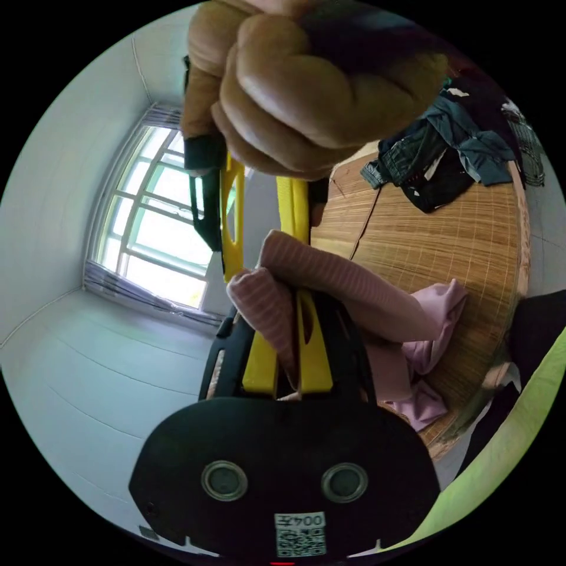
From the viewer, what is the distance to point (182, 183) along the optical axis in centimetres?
219.7

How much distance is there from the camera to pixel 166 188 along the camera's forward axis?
6.957 feet

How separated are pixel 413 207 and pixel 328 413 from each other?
915 mm

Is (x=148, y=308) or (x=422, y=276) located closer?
(x=422, y=276)

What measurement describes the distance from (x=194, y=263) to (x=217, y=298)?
0.73 metres

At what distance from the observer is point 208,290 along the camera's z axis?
8.798ft

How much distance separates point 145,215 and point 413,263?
356.8 cm

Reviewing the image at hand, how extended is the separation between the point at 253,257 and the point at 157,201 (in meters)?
2.03

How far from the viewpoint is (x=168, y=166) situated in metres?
2.01

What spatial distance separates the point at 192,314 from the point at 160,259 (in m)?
1.15

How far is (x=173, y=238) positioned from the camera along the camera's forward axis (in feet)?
7.87

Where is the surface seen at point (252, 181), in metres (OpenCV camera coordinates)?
(-0.607, -1.828, 2.483)

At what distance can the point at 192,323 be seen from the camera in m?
2.61

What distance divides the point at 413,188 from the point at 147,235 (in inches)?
138.48

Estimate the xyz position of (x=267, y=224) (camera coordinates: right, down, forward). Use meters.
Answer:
(-0.344, -1.081, 2.740)

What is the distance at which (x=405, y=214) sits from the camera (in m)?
0.64

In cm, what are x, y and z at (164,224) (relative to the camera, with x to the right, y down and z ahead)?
(-211.1, -108.6, 227.7)

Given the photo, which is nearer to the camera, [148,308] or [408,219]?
[408,219]

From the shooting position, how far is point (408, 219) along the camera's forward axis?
0.62 meters

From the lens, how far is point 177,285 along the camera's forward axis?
260.8cm
